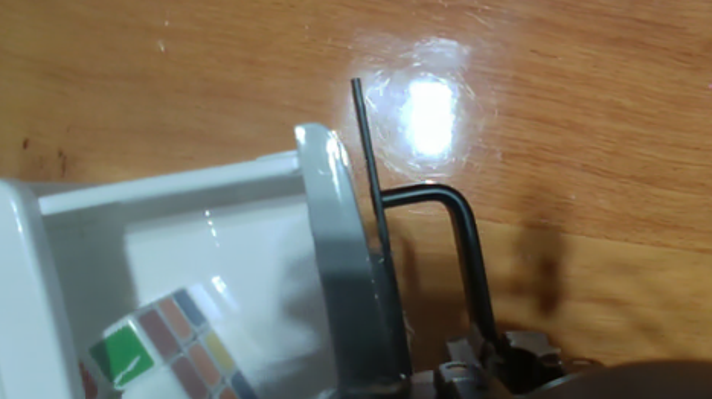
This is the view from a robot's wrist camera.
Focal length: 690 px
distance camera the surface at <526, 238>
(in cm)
around 36.9 centimetres
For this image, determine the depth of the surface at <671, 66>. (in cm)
around 36.5 centimetres
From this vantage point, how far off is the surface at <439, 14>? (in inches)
around 14.5 inches
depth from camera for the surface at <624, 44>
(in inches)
around 14.4 inches
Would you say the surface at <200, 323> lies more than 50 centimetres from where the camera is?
no
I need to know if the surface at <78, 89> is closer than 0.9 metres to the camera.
yes
